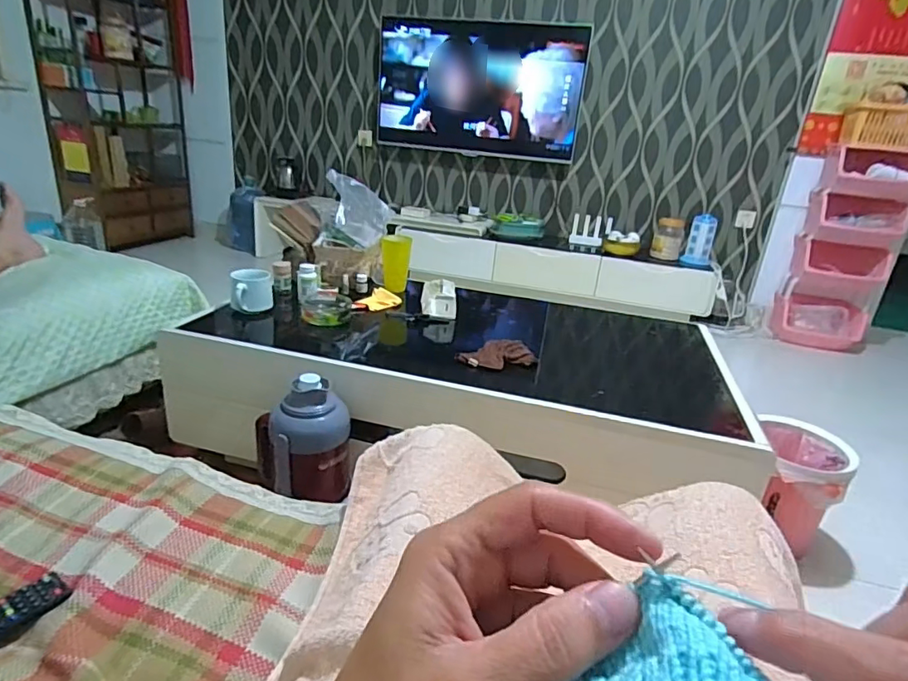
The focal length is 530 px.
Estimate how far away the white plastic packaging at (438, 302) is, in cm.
145.8
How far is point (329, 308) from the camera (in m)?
1.355
